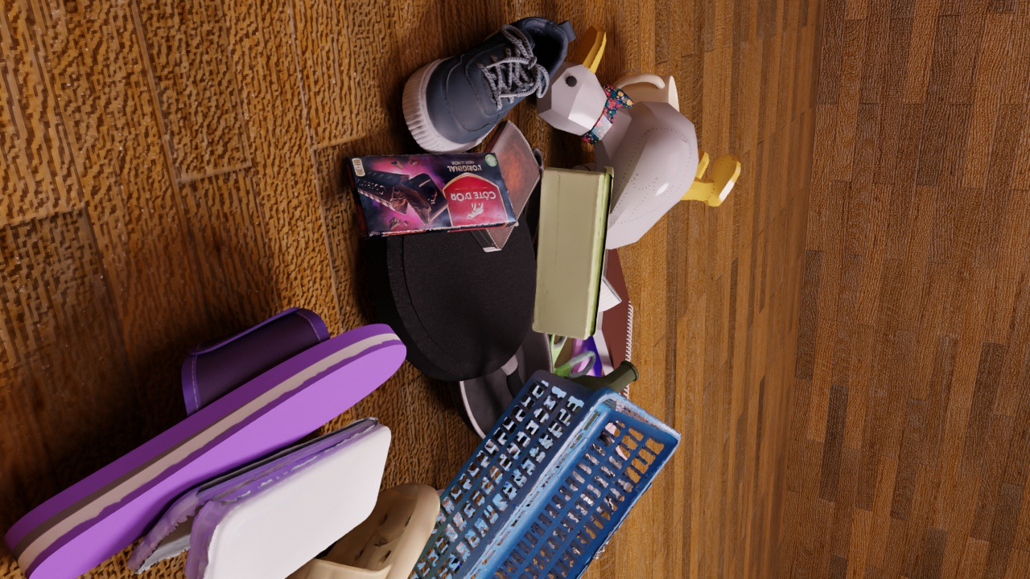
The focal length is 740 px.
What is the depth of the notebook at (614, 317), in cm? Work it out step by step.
Endpoints: (614, 249), (608, 370)
Actual size ≈ 17.6 cm
Size in pixels = √((614 - 608)² + (370 - 249)²) = 121 px
Depth = focal length · actual size / size in pixels = 740 · 17.6 / 121 = 107.6 cm
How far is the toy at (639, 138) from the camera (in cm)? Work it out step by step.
Endpoints: (588, 29), (677, 204)
Actual size ≈ 24.0 cm
Size in pixels = √((677 - 588)² + (204 - 29)²) = 196 px
Depth = focal length · actual size / size in pixels = 740 · 24.0 / 196 = 90.6 cm
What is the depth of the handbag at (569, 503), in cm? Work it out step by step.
Endpoints: (634, 430), (527, 572)
Actual size ≈ 23.1 cm
Size in pixels = √((634 - 527)² + (572 - 430)²) = 178 px
Depth = focal length · actual size / size in pixels = 740 · 23.1 / 178 = 96.0 cm
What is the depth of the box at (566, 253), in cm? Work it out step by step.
Endpoints: (577, 169), (563, 336)
Actual size ≈ 18.8 cm
Size in pixels = √((577 - 563)² + (336 - 169)²) = 168 px
Depth = focal length · actual size / size in pixels = 740 · 18.8 / 168 = 82.8 cm
